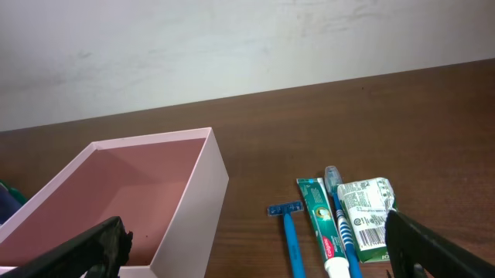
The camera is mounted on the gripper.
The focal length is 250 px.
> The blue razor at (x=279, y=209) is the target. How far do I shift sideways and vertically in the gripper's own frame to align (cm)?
right 4.0 cm, down 13.2 cm
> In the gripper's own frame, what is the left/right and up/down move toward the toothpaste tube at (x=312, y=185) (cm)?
right 8.3 cm, down 11.4 cm
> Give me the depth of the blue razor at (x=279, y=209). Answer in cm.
30.1 cm
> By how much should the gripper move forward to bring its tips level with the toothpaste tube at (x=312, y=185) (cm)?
19.1 cm
